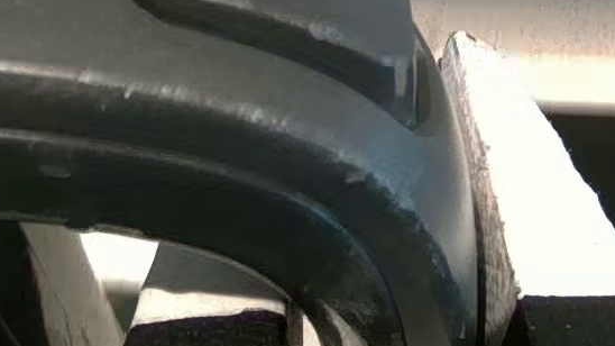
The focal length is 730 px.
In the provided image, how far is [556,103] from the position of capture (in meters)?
0.469

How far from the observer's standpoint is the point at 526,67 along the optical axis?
49.2 cm

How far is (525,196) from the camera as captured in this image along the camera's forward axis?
0.088m

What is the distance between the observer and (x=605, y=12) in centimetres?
48.6

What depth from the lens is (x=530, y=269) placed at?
80 millimetres

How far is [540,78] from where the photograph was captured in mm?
485
